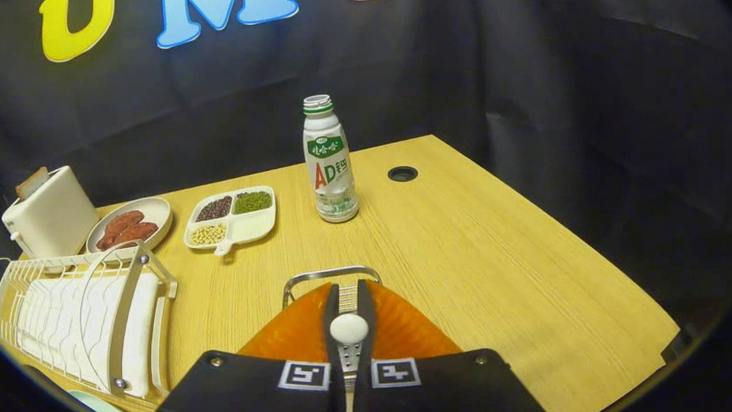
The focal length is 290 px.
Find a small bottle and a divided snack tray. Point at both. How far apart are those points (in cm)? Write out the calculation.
Small bottle: pixel (322, 136), depth ≈ 33.3 cm
Divided snack tray: pixel (248, 227), depth ≈ 39.5 cm
Difference across the image ≈ 18.2 cm
Depth difference = 39.5 − 33.3 = 6.2 cm
Straight-line distance = √(difference across the image² + depth difference²) = √(18.2² + 6.2²) = 19.2 cm
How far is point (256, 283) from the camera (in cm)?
30.3
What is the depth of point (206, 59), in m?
0.590
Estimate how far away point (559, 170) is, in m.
0.592
